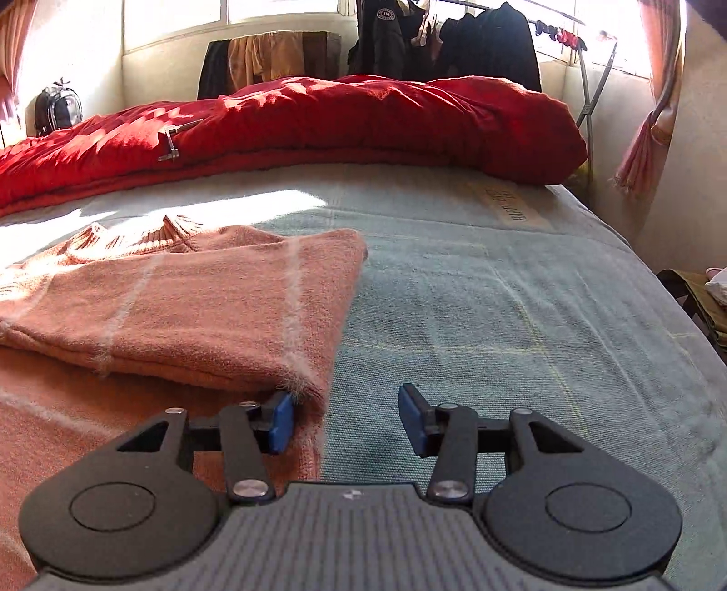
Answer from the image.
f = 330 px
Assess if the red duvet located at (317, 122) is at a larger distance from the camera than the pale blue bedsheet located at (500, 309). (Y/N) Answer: Y
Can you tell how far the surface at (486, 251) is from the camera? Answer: 31.4 cm
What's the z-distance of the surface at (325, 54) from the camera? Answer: 123.5 cm
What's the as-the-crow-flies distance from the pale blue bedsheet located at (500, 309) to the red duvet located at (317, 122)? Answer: 41.3 cm
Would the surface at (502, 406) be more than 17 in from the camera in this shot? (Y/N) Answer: N
